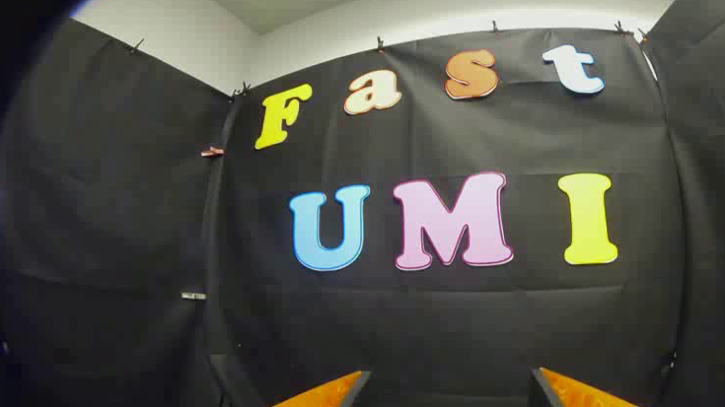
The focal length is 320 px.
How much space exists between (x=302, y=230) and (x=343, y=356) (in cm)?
52.2

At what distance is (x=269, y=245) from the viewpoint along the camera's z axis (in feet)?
4.035

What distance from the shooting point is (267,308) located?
116.1cm

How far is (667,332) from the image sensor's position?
511mm

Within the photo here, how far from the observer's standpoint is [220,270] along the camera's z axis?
1344 millimetres

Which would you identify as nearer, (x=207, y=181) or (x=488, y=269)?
(x=488, y=269)

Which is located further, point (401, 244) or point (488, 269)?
point (401, 244)

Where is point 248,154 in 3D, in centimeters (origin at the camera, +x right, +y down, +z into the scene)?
(-56.2, -27.7, 148.2)

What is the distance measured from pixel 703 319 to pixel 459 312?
0.718 metres

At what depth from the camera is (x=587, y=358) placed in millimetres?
609

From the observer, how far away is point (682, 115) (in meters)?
0.586

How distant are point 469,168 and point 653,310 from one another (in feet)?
2.425

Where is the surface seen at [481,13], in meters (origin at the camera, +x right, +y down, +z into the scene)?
(0.467, -1.079, 1.229)

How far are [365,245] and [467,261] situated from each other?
332 millimetres

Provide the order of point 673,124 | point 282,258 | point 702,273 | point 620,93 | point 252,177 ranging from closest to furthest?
point 702,273 → point 673,124 → point 620,93 → point 282,258 → point 252,177

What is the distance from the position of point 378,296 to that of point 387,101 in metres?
0.813

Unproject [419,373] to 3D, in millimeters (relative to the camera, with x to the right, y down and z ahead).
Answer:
(140, 571, 823)

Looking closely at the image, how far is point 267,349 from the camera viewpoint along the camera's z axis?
112.4 cm

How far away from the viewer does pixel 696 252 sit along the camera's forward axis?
19.71 inches

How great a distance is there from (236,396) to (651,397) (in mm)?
1616

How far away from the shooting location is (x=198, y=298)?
1304 millimetres

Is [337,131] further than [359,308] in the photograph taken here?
Yes

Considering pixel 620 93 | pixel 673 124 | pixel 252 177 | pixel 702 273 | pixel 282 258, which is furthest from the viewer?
pixel 252 177
